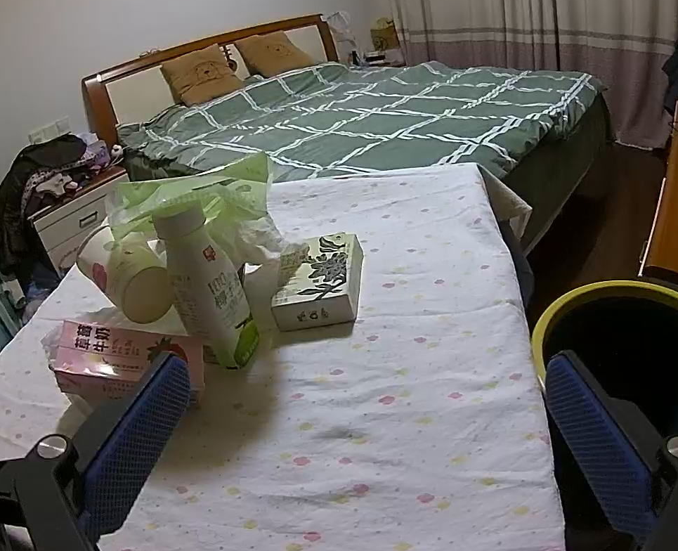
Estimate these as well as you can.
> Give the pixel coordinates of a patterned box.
(322, 282)
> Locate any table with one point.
(404, 408)
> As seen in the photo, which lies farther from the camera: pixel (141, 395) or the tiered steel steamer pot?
Tiered steel steamer pot not found
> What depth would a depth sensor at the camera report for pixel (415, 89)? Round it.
199 centimeters
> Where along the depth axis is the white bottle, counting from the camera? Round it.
33 centimeters
